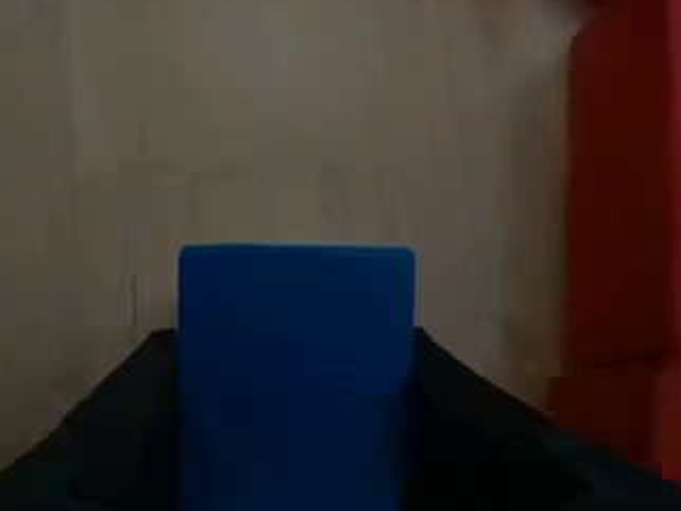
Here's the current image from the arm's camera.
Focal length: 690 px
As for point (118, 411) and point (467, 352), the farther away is point (467, 352).
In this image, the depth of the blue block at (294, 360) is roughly 0.091 m.
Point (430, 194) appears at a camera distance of 0.128 m.
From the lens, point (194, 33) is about 0.127 m away.
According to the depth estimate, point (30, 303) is 0.112 m from the camera.
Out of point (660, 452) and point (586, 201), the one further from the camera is point (586, 201).
